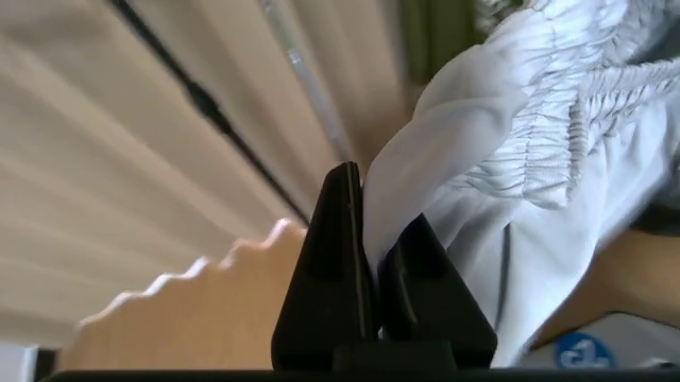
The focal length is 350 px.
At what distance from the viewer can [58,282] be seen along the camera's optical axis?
120.7cm

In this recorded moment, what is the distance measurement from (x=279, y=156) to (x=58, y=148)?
0.52 m

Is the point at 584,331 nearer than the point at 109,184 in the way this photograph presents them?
Yes

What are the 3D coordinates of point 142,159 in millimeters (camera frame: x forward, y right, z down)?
(864, -481, -76)

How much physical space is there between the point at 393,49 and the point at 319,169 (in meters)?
0.45

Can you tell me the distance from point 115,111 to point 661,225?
1350 millimetres

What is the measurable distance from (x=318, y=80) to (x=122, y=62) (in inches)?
15.40

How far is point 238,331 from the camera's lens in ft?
4.07

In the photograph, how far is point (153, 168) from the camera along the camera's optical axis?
899 millimetres

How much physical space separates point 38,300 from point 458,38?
63.19 inches

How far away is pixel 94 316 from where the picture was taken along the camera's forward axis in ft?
4.89

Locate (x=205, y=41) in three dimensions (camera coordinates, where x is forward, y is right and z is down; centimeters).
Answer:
(69.6, -26.1, -29.8)

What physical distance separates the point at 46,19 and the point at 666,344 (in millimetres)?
1249

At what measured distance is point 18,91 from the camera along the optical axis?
2.167ft

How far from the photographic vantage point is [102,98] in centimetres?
68.2

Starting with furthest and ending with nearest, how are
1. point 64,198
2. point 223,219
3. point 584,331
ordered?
point 223,219, point 64,198, point 584,331

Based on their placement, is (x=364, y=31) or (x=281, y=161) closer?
(x=364, y=31)

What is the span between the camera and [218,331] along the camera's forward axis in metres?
1.27

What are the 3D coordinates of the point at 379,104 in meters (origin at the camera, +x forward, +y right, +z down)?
(0.975, 0.124, -0.241)

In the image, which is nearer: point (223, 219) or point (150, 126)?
point (150, 126)

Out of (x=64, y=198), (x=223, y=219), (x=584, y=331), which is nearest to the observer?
(x=584, y=331)

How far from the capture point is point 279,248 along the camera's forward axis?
132.9cm

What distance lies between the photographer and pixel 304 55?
2.380 ft
